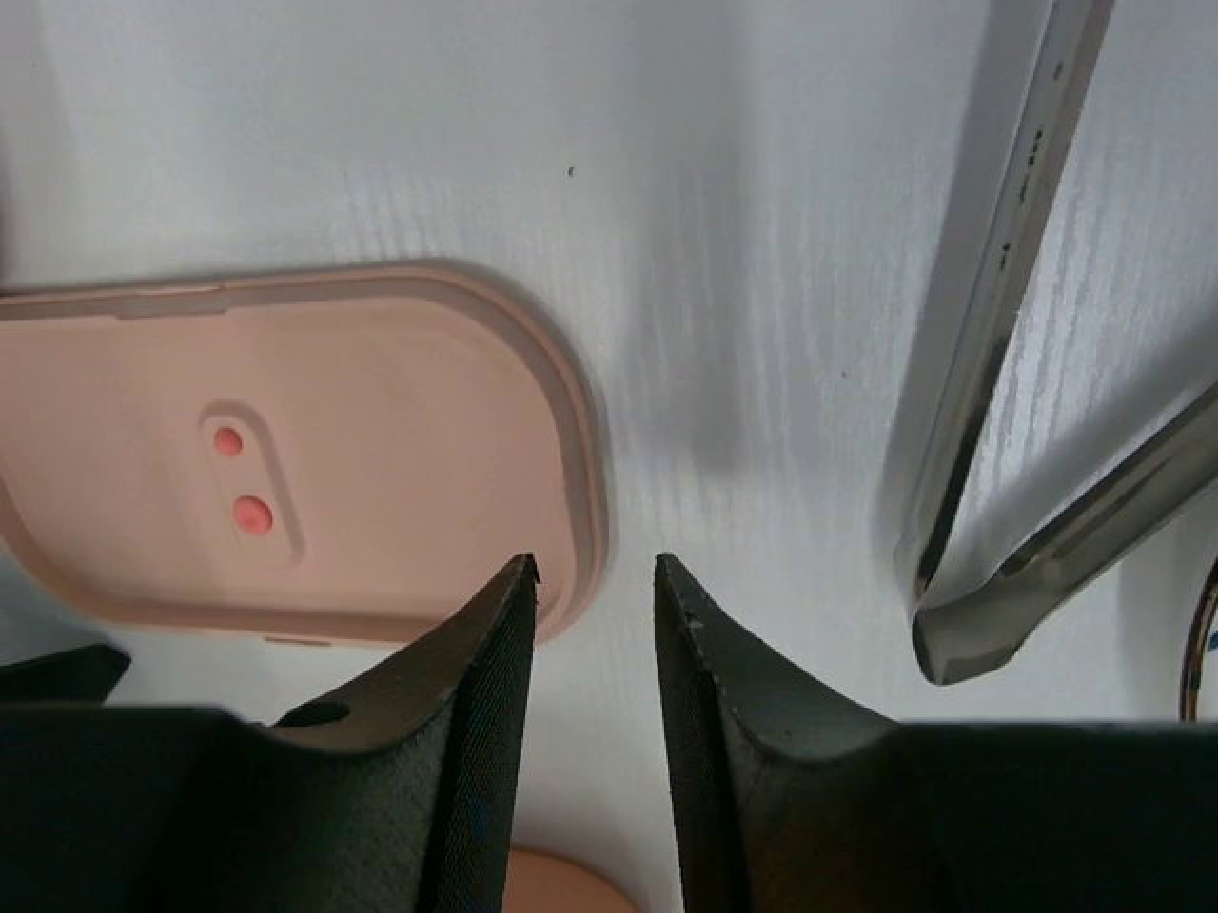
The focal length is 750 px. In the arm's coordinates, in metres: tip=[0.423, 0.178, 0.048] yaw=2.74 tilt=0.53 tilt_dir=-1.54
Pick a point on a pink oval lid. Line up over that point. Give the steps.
Pink oval lid: at (297, 457)
Spot straight below the gripper: (622, 500)
Offset right in the image: about -0.085 m
Offset up in the image: about 0.002 m
Image right, in the arm's axes = (cos(yaw), sin(yaw)) = (cos(2.74), sin(2.74)) = (-0.920, 0.391)
Image up, in the arm's axes = (-sin(yaw), cos(yaw)) = (-0.391, -0.920)
Move = offset right * image right + offset up * image up = -0.085 * (-0.920, 0.391) + 0.002 * (-0.391, -0.920) = (0.077, -0.035) m
Target = tip + move = (0.423, 0.178) + (0.077, -0.035) = (0.500, 0.143) m
Distance to move = sqrt(0.077^2 + (-0.035)^2) = 0.085 m
Already lined up (within 0.02 m)? 0.085 >= 0.02, so no
